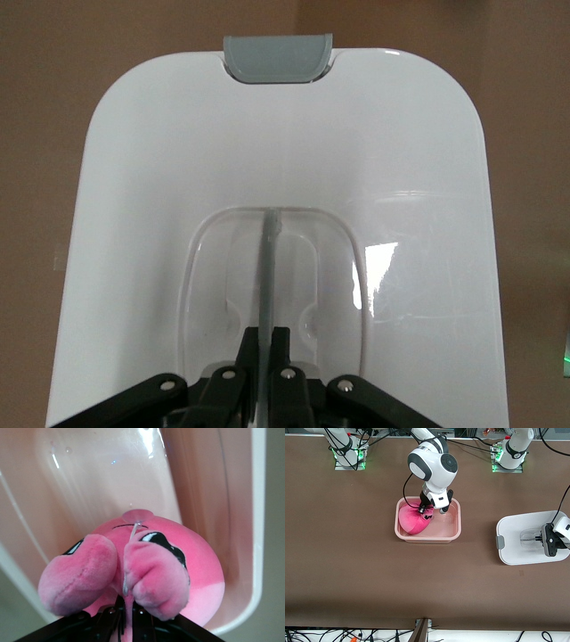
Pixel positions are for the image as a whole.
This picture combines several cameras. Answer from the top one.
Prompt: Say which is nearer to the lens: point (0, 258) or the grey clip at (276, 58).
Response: the grey clip at (276, 58)

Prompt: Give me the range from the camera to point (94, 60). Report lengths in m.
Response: ~0.303 m

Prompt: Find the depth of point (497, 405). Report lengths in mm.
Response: ~154 mm

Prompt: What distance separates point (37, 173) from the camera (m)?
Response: ~0.288 m

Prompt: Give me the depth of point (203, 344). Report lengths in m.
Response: ~0.187 m

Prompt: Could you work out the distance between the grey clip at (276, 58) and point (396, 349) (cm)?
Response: ~16.7 cm

